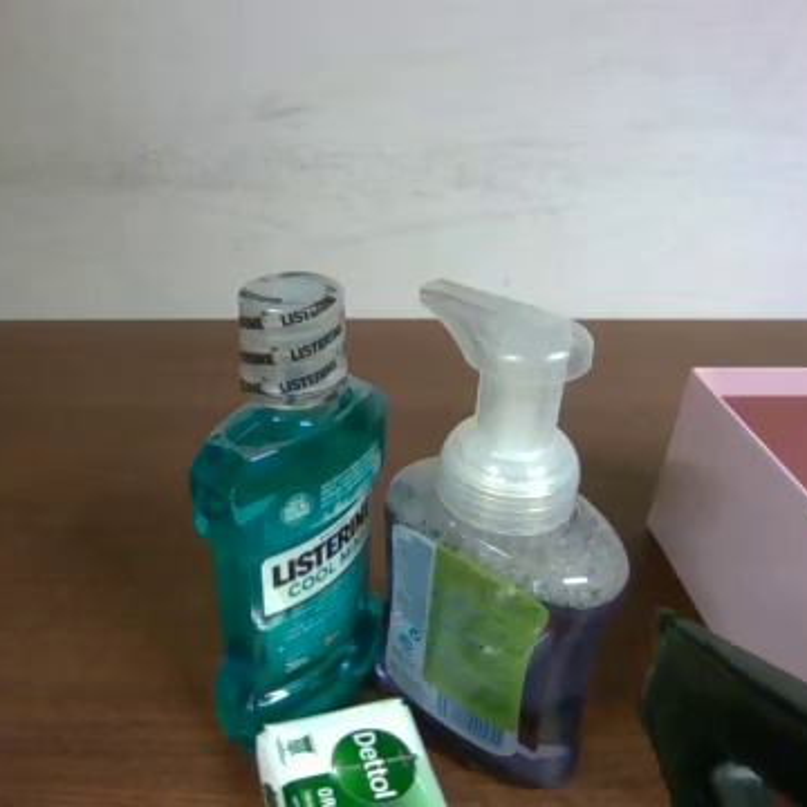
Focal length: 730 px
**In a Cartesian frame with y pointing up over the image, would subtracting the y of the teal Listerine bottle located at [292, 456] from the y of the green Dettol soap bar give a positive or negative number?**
Negative.

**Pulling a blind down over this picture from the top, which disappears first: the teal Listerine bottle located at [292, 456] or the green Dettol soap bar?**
The teal Listerine bottle.

